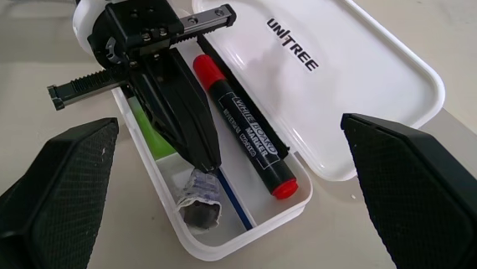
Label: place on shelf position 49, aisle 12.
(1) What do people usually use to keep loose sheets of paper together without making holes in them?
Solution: A paper clip
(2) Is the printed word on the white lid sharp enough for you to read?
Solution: Yes, it's clearly legible.
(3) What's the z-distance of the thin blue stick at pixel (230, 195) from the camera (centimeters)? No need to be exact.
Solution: 20 centimeters
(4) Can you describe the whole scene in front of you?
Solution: An open white plastic case lies on a pale surface, with its lid, printed with the word UNITREE, beside it. Inside the case are a black and red whiteboard marker, a thin blue stick, something green and a small item with a crumpled wrapper. A black mechanical gripper reaches over the case from above, and two dark pads show at the left and right edges.
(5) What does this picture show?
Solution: It shows a black robotic gripper reaching over an open white case that holds a whiteboard marker and a few other small items.
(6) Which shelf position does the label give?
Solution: Shelf position 49
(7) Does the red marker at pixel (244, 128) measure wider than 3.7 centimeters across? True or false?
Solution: false
